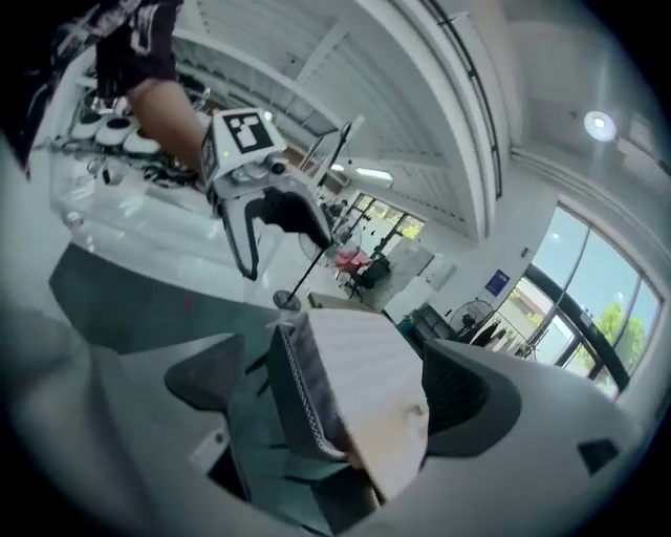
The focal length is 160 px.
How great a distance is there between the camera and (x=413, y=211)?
4.035m

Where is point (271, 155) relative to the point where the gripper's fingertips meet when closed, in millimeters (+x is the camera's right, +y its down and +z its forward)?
(-71, -186, 56)

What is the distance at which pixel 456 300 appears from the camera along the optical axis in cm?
264.0

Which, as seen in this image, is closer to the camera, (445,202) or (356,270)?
(445,202)

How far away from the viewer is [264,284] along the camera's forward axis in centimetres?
221.0

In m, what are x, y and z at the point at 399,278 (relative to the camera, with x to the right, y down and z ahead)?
(1.476, 0.309, 3.415)

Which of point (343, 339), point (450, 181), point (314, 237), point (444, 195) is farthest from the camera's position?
point (444, 195)

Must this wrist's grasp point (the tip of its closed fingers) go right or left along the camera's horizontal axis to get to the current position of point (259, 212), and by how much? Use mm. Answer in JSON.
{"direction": "left", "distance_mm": 96}

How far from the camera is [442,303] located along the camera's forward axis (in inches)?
110.47

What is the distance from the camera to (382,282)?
3.683 m

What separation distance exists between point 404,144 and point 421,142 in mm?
397

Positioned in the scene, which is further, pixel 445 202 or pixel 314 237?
pixel 445 202

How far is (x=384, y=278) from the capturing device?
145.14 inches

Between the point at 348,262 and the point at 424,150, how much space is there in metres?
2.860

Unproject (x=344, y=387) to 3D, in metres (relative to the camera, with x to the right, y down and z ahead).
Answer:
(0.028, 0.363, 0.397)

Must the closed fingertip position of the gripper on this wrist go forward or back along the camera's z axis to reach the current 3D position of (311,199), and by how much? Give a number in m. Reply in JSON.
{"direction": "forward", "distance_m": 0.104}

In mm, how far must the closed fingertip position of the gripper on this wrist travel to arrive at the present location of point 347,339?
556

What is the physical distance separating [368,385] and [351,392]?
8.5 cm

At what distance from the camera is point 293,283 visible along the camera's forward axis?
2.716 m

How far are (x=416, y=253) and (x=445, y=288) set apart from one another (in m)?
0.991

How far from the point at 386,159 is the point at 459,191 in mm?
1504

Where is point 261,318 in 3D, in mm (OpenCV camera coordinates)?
(-692, 506, 1370)

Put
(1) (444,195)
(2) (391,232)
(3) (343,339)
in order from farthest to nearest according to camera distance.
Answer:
(2) (391,232) > (1) (444,195) > (3) (343,339)

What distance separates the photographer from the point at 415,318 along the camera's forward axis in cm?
299.6

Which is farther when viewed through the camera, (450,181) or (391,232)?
(391,232)

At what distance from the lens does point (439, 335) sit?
260.3 centimetres

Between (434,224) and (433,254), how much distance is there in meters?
0.899
